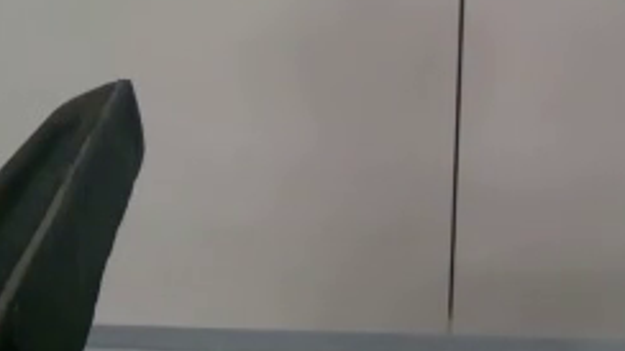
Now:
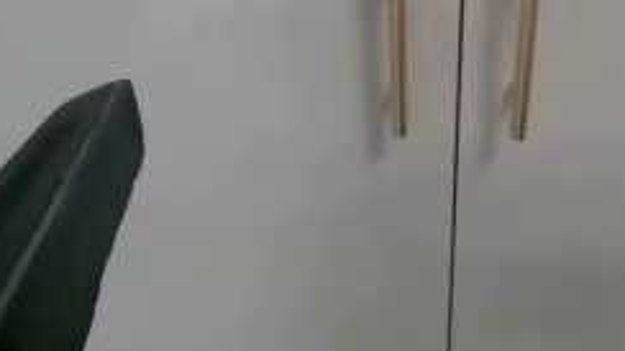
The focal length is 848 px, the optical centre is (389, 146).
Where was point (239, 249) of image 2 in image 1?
[202, 56]
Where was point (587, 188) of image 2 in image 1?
out of view
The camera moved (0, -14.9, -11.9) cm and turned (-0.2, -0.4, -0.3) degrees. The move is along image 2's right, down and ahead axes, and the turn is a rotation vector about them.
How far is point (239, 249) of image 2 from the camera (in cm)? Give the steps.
Match in image 1: (202, 56)
Lens distortion: small
With the camera's turn undone = (202, 56) rotated by (0.2, 0.4, 0.3) degrees = (209, 52)
Parallax in y = 52 − 249 = -197 px
Pixels from centre = 52 − 146 = -94 px
Depth = (focal length × move down − pixels from centre × move ahead) ÷ parallax = (848 × (-14.9) − (-94) × (-11.9)) ÷ (-197) = (-12635.2 − 1118.6) ÷ (-197) = -13753.8 ÷ (-197) = 69.8 cm
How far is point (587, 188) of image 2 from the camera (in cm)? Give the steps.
Match in image 1: out of view, so can't triangulate
Estimated depth ≈ 63.6 cm
